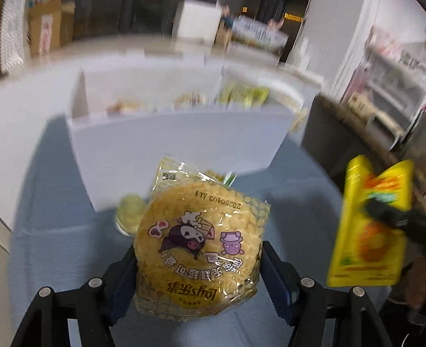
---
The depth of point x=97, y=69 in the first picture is 24 cm.
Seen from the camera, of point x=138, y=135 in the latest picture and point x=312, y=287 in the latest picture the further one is point x=138, y=135 in the latest picture.
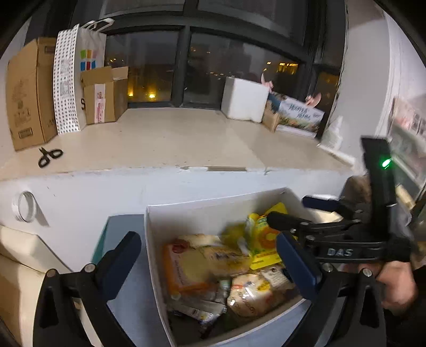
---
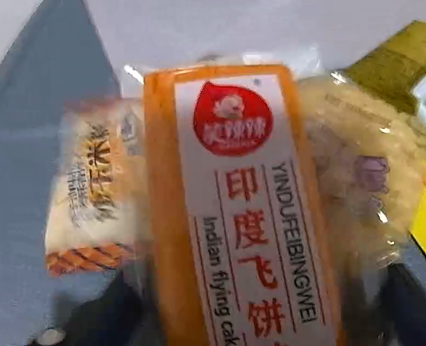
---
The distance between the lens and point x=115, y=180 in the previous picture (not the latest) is 29 cm.
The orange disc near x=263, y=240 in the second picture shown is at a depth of 26 cm.
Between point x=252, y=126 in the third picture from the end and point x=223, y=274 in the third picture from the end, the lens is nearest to point x=223, y=274 in the third picture from the end.
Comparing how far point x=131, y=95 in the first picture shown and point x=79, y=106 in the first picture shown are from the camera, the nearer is point x=79, y=106 in the first picture shown.
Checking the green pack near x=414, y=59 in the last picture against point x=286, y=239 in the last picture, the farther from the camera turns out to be the green pack near x=414, y=59 in the last picture.
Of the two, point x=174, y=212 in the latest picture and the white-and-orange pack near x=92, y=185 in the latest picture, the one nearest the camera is point x=174, y=212 in the latest picture.
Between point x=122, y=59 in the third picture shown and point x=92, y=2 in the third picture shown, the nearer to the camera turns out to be point x=92, y=2 in the third picture shown.
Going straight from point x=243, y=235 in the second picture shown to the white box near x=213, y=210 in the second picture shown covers 8 cm.
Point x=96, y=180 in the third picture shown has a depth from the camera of 12 cm.
